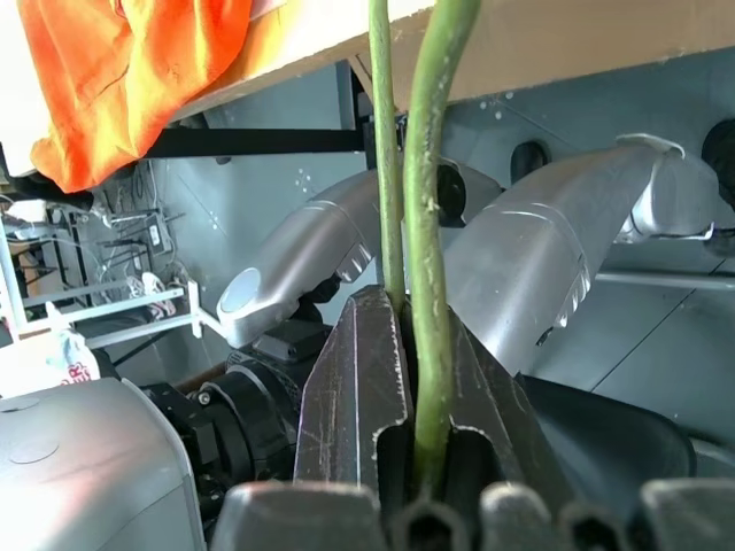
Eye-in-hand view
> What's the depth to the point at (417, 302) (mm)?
64mm
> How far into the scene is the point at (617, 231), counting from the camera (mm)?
353mm
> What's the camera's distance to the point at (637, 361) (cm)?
77.5cm
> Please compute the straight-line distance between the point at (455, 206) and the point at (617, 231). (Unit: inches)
9.4in
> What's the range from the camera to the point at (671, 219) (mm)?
403mm
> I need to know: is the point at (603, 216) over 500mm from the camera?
no
